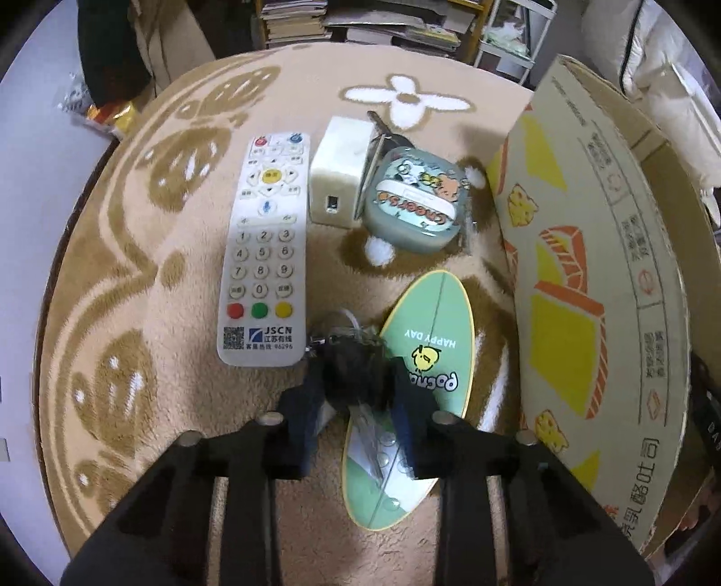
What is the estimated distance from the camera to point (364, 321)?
0.469 ft

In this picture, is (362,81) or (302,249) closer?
(302,249)

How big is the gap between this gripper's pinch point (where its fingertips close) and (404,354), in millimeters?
25

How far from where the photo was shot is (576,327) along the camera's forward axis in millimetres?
96

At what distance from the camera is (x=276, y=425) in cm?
7.6

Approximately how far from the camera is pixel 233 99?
0.667ft

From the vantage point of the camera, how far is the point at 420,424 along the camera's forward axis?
0.259ft

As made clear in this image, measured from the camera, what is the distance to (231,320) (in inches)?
4.68

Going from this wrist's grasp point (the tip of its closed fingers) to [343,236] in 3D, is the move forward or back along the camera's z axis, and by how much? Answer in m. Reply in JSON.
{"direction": "forward", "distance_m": 0.025}

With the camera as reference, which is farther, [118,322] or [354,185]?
[118,322]

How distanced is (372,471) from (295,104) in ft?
0.873

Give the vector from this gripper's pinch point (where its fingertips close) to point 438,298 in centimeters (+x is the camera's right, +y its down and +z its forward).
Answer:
(4.4, -3.2, 1.2)

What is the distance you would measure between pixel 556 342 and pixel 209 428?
184 millimetres

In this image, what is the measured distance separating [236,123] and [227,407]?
21.5 centimetres

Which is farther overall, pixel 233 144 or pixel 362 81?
pixel 362 81

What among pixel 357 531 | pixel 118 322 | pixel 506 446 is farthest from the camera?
pixel 118 322

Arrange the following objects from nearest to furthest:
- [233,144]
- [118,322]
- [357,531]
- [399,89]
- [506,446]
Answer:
[506,446] < [357,531] < [118,322] < [233,144] < [399,89]

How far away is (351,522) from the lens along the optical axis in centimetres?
11.2

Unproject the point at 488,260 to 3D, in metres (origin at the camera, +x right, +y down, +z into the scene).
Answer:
(0.082, -0.021, 0.158)

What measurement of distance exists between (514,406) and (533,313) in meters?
0.056

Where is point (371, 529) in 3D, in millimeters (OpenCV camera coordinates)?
(8, 126, 108)

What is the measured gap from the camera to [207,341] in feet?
0.442

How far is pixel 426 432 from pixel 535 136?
0.501 feet

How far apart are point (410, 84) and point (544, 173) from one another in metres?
0.177

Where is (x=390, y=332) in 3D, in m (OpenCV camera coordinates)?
(0.017, 0.019, 0.138)

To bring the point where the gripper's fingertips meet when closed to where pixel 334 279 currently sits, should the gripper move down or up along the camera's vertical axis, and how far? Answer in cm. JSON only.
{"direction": "up", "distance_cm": 4.3}

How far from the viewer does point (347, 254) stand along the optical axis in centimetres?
15.2
